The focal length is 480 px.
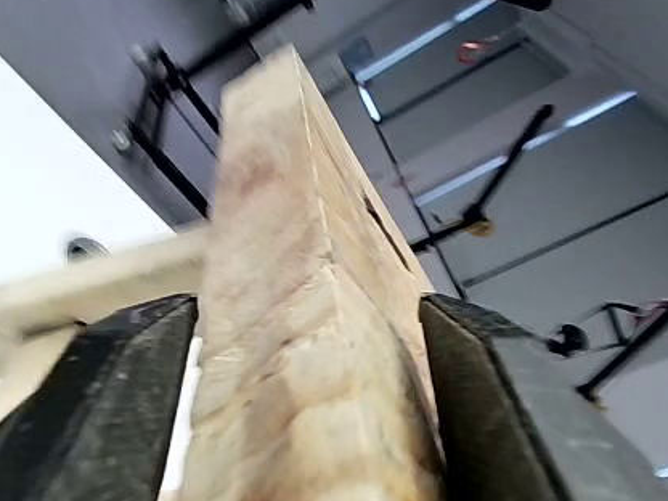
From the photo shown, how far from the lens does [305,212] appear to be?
3.98 inches

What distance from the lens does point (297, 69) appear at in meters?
0.15

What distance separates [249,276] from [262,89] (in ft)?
0.25

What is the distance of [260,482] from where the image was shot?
0.07 m

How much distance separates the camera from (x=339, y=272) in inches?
3.41

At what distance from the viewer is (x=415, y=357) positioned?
10.0cm

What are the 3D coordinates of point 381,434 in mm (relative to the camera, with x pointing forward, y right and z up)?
(66, 6, -25)

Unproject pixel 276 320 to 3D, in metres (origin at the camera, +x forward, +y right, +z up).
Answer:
(0.082, -0.010, -0.012)

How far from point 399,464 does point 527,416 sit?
0.059 feet

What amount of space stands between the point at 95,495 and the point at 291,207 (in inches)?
2.51

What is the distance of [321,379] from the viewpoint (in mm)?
70

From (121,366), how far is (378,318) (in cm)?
4.6

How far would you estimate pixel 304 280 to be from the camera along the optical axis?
8.6 cm

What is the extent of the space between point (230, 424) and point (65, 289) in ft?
0.44

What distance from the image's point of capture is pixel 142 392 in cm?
7.2

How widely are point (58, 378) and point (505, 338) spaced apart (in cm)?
6.5

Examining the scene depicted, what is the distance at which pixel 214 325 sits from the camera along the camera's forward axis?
90 mm

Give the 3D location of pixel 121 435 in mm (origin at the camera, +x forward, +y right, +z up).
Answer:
(65, -29, -25)
